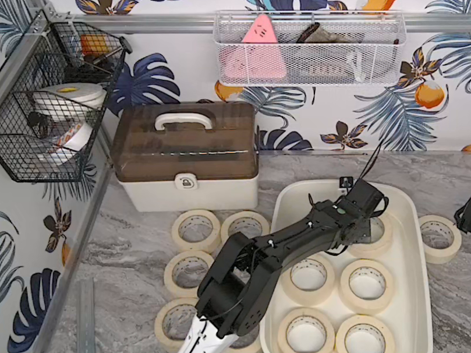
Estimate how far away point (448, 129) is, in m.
1.204
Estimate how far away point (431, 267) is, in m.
1.006
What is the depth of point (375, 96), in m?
1.126
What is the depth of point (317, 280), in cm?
97.8
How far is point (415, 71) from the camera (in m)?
1.064
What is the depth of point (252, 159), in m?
0.986
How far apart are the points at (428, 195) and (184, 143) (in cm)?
63.3
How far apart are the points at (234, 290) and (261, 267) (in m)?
0.061
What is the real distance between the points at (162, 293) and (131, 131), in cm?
38.4
